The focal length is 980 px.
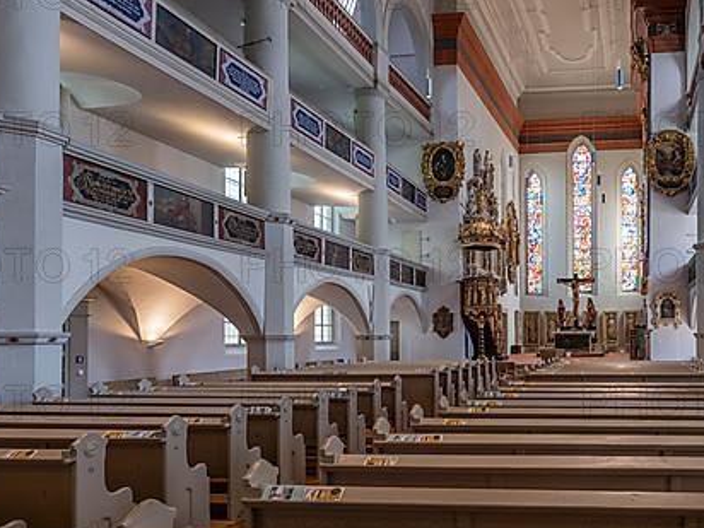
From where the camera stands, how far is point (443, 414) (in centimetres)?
698

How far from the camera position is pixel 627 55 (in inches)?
1184

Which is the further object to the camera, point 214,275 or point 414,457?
point 214,275

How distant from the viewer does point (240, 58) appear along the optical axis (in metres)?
13.5

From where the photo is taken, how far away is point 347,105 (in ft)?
71.5

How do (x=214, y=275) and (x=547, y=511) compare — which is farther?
(x=214, y=275)

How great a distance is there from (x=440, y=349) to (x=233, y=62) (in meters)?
12.4

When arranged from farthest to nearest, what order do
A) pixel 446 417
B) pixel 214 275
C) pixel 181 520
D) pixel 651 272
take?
pixel 651 272 > pixel 214 275 > pixel 446 417 > pixel 181 520

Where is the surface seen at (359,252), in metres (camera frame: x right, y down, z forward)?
(0.15, -0.23, 18.92)

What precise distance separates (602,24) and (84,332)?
716 inches

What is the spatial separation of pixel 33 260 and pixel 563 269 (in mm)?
26641

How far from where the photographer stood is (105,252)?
10.1 m

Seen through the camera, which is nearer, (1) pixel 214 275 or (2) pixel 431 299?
(1) pixel 214 275

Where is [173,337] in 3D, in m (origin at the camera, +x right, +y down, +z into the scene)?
(-3.20, 1.31, 17.93)

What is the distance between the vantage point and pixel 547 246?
33736 millimetres

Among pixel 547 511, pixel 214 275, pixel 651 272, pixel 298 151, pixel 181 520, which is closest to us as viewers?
pixel 547 511

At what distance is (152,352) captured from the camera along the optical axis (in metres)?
17.7

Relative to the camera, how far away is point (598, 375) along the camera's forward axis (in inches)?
478

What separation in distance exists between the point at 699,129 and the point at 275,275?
891 cm

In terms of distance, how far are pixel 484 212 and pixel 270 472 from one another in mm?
20814

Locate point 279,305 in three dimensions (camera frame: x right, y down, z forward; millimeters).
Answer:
(-1058, 596, 14480)

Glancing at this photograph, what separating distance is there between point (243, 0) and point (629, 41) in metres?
17.5

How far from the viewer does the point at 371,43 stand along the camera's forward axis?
19.0 meters
